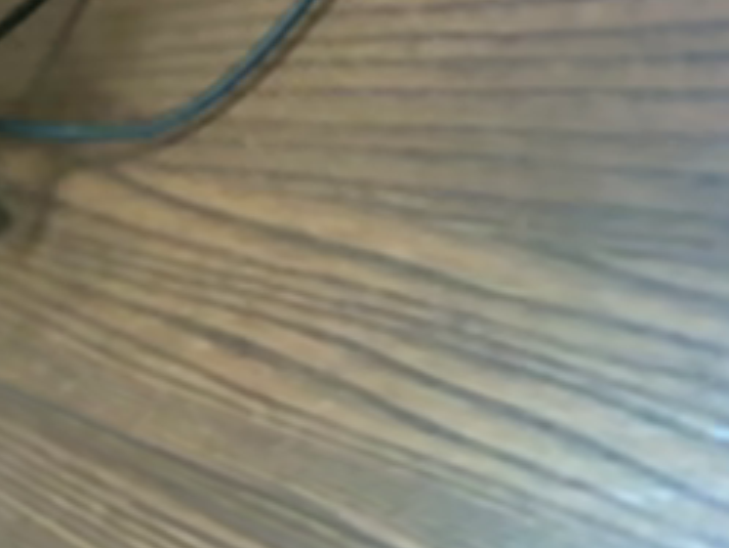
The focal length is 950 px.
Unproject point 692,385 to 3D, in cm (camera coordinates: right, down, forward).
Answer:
(6.1, 2.2, 19.9)

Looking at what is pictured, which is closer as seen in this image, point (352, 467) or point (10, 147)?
point (352, 467)

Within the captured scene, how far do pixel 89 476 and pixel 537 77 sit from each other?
0.152 m

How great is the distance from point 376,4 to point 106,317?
4.36 inches

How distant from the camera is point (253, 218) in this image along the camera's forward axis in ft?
0.828

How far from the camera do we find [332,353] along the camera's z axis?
9.16 inches

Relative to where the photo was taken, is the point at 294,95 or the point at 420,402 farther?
the point at 294,95

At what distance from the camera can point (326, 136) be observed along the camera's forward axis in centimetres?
24.9

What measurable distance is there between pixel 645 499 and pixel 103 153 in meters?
0.176

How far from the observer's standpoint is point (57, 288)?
10.88 inches

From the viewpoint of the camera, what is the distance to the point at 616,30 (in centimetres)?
22.4

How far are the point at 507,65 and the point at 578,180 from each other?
3.3 centimetres

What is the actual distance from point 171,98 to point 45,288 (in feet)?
0.225

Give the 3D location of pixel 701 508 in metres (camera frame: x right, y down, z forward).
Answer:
(0.061, 0.044, 0.192)

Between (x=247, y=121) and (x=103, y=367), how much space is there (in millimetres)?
79

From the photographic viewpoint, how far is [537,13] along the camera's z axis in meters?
0.233

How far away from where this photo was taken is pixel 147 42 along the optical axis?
285mm

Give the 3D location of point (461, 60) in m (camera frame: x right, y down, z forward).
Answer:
(0.021, -0.050, 0.238)

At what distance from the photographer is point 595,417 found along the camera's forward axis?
20.5 centimetres

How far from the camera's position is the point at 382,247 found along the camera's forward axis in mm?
234

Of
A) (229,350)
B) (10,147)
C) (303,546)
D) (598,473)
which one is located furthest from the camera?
(10,147)

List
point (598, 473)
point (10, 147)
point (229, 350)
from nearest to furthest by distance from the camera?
1. point (598, 473)
2. point (229, 350)
3. point (10, 147)

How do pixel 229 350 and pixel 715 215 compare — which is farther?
pixel 229 350
